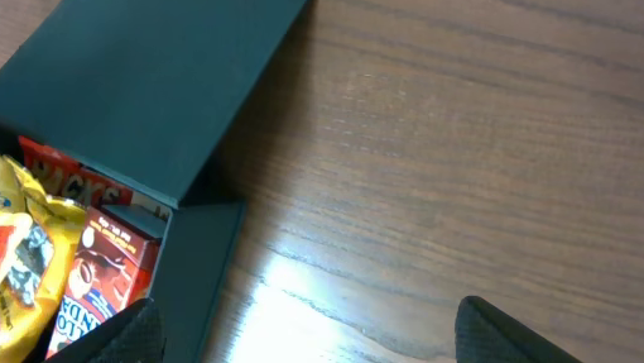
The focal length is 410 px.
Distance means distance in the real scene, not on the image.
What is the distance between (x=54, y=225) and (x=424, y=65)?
279 mm

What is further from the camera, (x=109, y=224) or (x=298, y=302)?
(x=298, y=302)

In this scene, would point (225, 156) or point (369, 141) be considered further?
point (225, 156)

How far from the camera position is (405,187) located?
26.6 cm

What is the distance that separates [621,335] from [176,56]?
12.33 inches

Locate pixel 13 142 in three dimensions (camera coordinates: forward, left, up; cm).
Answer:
(31.5, 24.8, 3.1)

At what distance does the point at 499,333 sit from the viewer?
7.6 centimetres

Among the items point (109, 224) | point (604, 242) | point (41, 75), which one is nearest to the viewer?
point (604, 242)

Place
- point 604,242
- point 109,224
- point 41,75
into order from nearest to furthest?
point 604,242 < point 109,224 < point 41,75

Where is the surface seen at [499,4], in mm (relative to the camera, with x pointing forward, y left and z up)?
(247, -106, 106)

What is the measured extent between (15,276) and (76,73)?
6.15 inches

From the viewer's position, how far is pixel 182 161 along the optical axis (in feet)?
0.771

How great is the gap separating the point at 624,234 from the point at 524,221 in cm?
4.9

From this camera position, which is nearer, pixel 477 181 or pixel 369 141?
pixel 477 181

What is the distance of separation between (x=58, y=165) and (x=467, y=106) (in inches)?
12.45

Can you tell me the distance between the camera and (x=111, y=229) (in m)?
0.252

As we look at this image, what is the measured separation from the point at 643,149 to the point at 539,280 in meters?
0.088

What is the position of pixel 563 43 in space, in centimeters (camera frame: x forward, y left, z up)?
(23.7, -13.7, 7.8)

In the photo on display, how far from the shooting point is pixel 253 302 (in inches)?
11.89

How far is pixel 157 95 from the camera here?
259 millimetres

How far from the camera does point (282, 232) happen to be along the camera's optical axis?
29.4 centimetres

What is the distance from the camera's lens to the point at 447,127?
25.8cm

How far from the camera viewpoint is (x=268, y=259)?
0.298m
